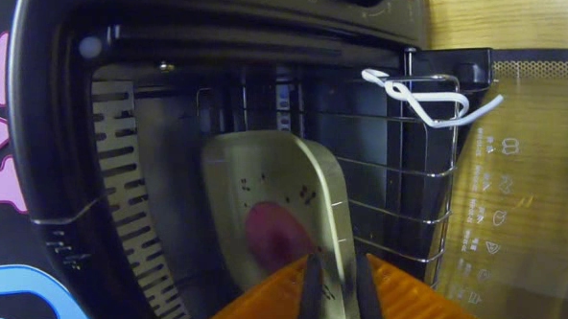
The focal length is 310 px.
Operator: Work out which of pixel [272, 11] and pixel [352, 38] is closer to the camera.
Robot: pixel [272, 11]
Operator: distance camera pixel [425, 252]
Give it in cm. Leave out the unit.
Robot: 16.0
Operator: Distance of pixel [501, 93] from the lens in cm? Leave out the unit.
Robot: 14.5
Operator: does pixel [474, 213] sit further than 40 cm away from the lens
Robot: no
Operator: Which sits further from the lens, pixel [410, 92] or pixel [492, 210]?
Robot: pixel [492, 210]
Operator: Estimate how far pixel [352, 38] lies from pixel [425, 252] in the physical scene. Give it in cm. Leave out the unit.
Robot: 13.7
Operator: Estimate the distance that separates pixel [492, 210] and pixel [272, 11]. Give it in cm. Leave out the unit.
Robot: 17.8
